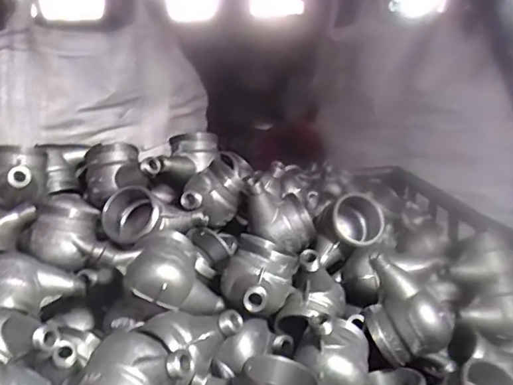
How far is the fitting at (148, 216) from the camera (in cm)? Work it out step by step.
Endpoints: (105, 234), (201, 211)
True span ≈ 13.3 cm
Span in the image = sqrt((201 - 105)^2 + (234 - 211)^2) = 99 px
Focal length ≈ 520 px
Depth = focal length * true span / span in the image = 520 * 13.3 / 99 = 69.9 cm
